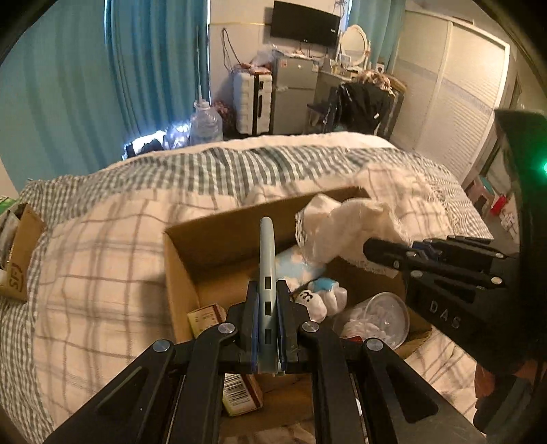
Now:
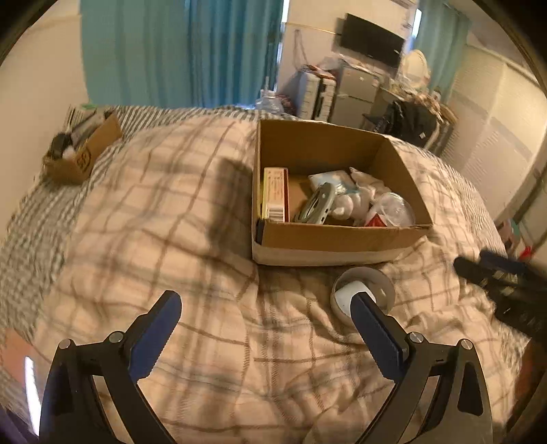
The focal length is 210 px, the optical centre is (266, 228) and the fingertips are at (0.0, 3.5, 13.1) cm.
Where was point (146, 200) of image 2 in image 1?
[85, 368]
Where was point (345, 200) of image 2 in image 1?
[314, 306]
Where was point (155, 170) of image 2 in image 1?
[77, 318]
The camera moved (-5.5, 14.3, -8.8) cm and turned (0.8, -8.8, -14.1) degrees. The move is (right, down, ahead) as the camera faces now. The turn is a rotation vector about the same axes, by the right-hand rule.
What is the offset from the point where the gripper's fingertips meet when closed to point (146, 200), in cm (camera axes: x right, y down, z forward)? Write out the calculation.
In image 1: (85, 368)
Lens distortion: too large to triangulate
Depth ~ 24.3 cm
Right of the camera ~ -15.8 cm
Down from the camera ~ -3.7 cm
Offset = (right, down, depth) - fingertips = (-15.8, -3.7, 24.3) - (0.0, 3.5, 13.1) = (-15.8, -7.2, 11.2) cm
Would the fingertips close on that exact spot? no
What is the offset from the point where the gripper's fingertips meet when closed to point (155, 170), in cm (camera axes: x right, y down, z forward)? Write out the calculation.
In image 1: (77, 318)
Lens distortion: too large to triangulate
Depth ~ 27.5 cm
Right of the camera ~ -16.6 cm
Down from the camera ~ -8.7 cm
Offset = (right, down, depth) - fingertips = (-16.6, -8.7, 27.5) - (0.0, 3.5, 13.1) = (-16.6, -12.2, 14.4) cm
Would the fingertips close on that exact spot? no
